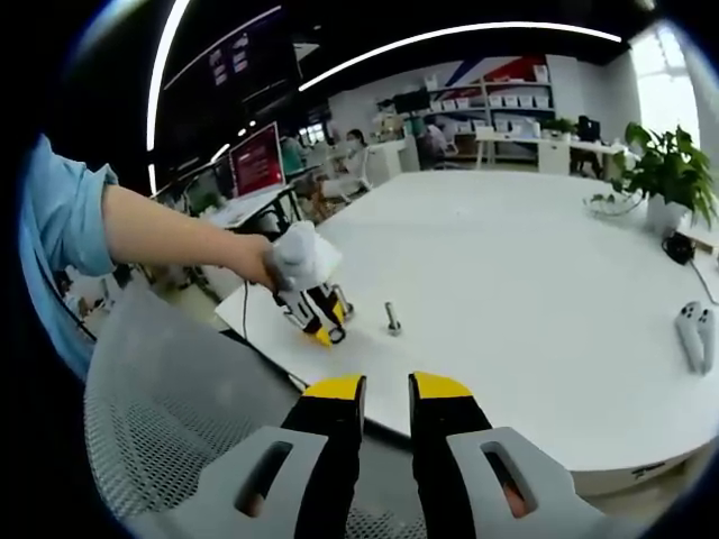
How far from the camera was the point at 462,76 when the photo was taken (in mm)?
3711

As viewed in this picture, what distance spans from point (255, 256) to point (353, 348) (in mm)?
200

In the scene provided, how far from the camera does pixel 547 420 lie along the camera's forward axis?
180 mm

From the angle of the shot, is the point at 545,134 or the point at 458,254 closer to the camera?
the point at 458,254

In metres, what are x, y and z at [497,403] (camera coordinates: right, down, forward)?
(0.145, 0.159, 0.225)

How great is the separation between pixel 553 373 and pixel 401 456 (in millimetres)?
217

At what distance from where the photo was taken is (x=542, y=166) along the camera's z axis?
7.032 feet

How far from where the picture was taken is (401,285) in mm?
460

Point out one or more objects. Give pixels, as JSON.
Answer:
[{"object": "mesh chair", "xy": [169, 393]}]

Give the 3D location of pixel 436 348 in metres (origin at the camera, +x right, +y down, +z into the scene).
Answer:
(0.087, 0.112, 0.322)

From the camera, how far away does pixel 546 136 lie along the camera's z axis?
2244 mm

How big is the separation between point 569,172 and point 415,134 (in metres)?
2.618

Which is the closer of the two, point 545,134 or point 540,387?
point 540,387

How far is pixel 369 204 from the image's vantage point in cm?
94.2

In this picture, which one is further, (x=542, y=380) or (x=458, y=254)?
(x=458, y=254)

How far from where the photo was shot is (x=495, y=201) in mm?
705

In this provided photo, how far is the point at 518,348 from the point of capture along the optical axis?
27.7 cm

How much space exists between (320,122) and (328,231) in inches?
214.95
